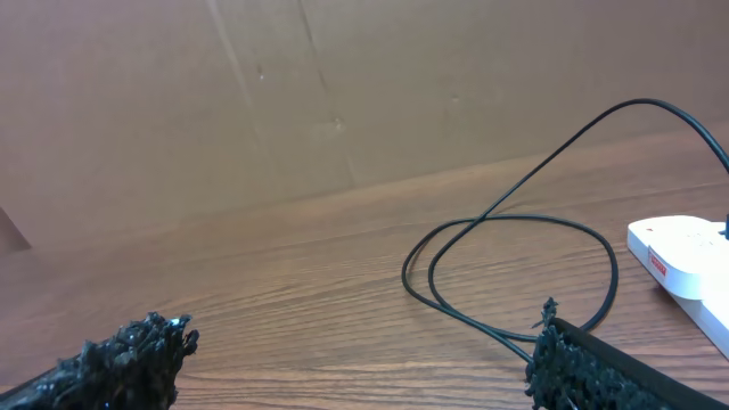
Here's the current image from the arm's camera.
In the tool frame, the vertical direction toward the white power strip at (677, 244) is down.
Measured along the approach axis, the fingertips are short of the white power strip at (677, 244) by 17.9 cm.
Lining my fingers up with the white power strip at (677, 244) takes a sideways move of 24.8 cm to the right.
